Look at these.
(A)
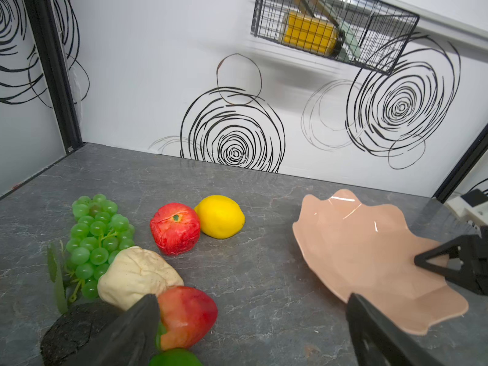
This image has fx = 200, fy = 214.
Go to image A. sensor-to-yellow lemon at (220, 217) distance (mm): 340
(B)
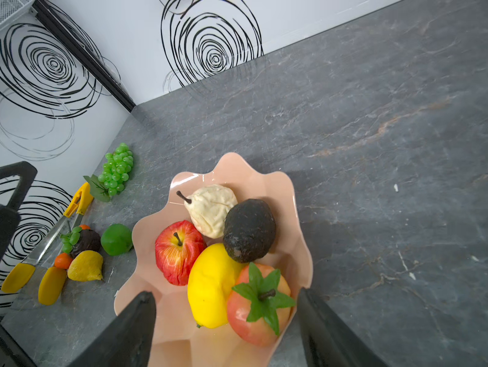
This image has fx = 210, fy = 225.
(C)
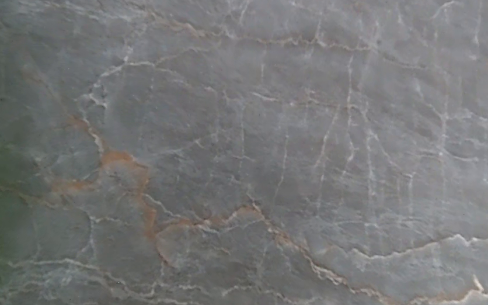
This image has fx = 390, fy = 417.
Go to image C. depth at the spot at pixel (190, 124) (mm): 139
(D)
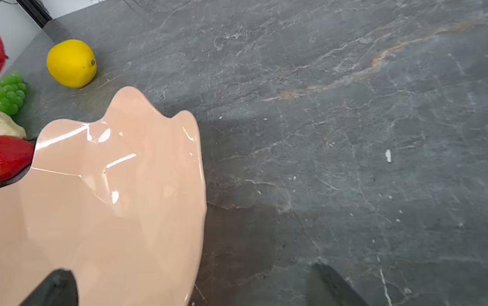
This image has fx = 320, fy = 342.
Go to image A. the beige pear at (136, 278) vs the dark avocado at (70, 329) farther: beige pear
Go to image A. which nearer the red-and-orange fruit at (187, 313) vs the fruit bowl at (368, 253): red-and-orange fruit
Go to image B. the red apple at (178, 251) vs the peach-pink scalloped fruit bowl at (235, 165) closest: red apple
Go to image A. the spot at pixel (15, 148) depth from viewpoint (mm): 436
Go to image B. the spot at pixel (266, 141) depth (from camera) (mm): 376
